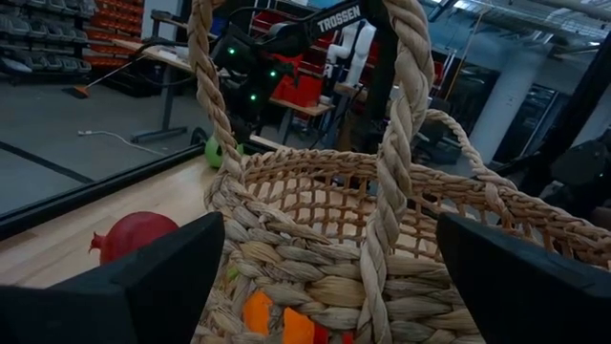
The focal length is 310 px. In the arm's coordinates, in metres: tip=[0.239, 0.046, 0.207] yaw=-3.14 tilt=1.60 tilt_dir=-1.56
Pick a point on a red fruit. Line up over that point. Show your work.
Red fruit: at (143, 225)
Going straight down, the gripper lands at: (305, 308)
Gap right in the image ≈ -0.145 m
Gap up in the image ≈ 0.189 m
Image right, in the arm's axes = (cos(yaw), sin(yaw)) = (cos(-3.14), sin(-3.14)) = (-1.000, -0.002)
Image up, in the arm's axes = (-sin(yaw), cos(yaw)) = (0.002, -1.000)
Move = gap right * image right + gap up * image up = -0.145 * (-1.000, -0.002) + 0.189 * (0.002, -1.000) = (0.145, -0.189) m
Target = tip + move = (0.239, 0.046) + (0.145, -0.189) = (0.384, -0.143) m
Length of the move = sqrt(0.145^2 + (-0.189)^2) = 0.238 m
Lined up before the move (within 0.02 m)? 0.238 >= 0.02, so no
